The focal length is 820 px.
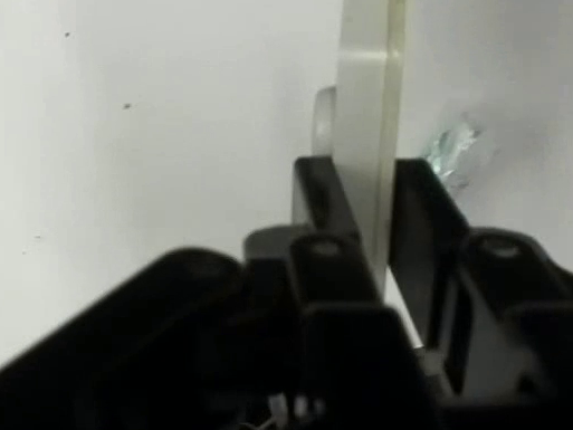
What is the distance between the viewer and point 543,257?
0.131 m

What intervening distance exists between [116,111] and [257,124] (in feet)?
0.234

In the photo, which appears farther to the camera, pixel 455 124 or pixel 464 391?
pixel 455 124

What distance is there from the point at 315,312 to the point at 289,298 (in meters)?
0.017

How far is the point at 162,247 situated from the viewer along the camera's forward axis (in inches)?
17.45

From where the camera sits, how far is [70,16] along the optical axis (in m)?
0.383

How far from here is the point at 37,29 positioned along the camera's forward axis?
386 millimetres

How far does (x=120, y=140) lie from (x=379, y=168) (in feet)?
0.841

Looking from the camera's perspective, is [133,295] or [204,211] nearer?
[133,295]

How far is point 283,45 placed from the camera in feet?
1.288

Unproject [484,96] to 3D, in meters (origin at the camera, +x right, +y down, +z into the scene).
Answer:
(0.096, -0.058, 0.407)

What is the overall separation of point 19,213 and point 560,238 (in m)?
0.287

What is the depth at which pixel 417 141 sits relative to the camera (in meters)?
0.418

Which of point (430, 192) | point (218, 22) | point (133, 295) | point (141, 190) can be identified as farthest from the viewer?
point (141, 190)

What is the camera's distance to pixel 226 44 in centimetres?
39.2

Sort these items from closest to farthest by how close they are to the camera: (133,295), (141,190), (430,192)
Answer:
(133,295)
(430,192)
(141,190)

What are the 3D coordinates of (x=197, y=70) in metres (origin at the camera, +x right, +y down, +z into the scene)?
(-0.044, -0.071, 0.398)

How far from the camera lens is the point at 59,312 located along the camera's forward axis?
46.1 cm

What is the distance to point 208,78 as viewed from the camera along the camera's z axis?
0.400 metres

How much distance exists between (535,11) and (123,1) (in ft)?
0.635

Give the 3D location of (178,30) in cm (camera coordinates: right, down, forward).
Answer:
(-5.2, -8.9, 38.8)

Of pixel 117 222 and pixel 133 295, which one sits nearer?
pixel 133 295

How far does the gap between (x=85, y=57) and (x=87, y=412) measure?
0.327 m
